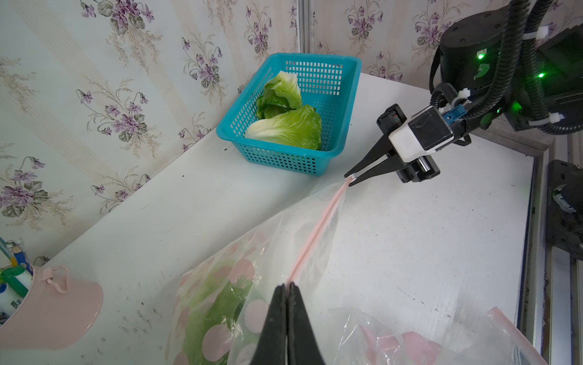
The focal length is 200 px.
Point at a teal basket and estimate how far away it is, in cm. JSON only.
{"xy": [329, 75], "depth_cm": 58.5}
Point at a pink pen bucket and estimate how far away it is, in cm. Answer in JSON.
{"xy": [57, 312], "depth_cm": 28.7}
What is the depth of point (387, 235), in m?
0.37
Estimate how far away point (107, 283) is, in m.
0.37
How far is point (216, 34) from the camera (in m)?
0.54
